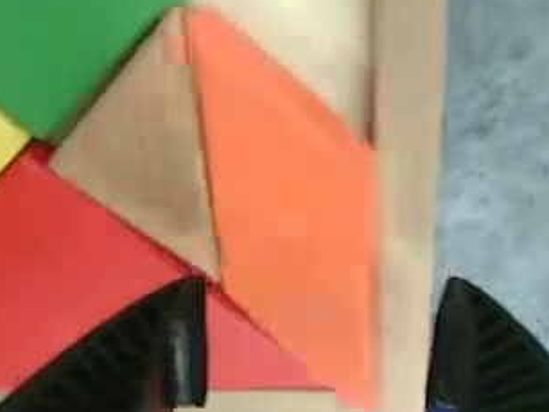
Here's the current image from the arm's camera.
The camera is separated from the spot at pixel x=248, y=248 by thirteen centimetres.
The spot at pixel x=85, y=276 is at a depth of fourteen centimetres.
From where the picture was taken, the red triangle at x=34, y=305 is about fourteen centimetres away.
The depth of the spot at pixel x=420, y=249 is thirteen centimetres.
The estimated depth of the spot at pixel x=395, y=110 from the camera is twelve centimetres.
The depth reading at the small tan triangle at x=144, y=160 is twelve centimetres.
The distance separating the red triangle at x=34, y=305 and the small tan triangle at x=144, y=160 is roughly four centimetres.
